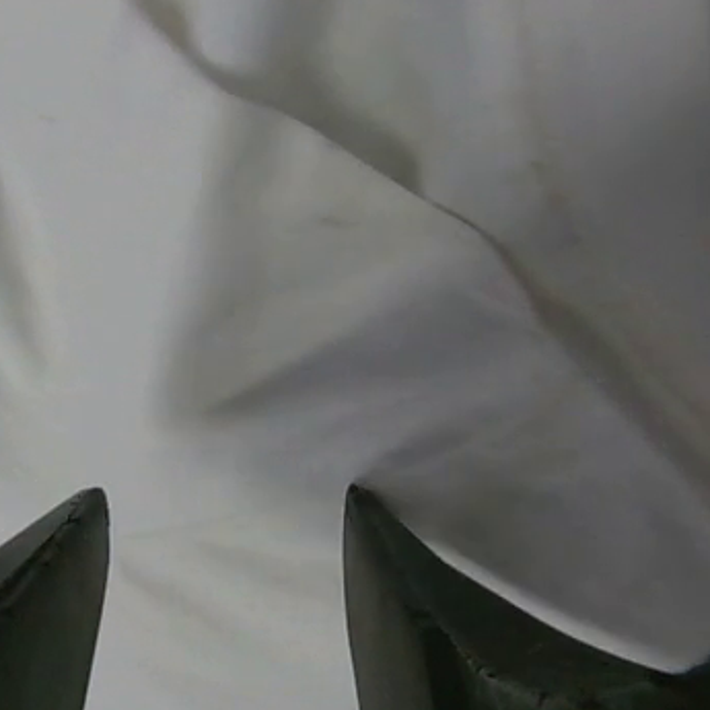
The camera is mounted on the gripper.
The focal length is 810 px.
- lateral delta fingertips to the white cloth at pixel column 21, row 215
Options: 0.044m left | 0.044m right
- 0.044m left
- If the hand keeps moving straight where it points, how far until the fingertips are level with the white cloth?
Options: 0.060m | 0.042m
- 0.060m
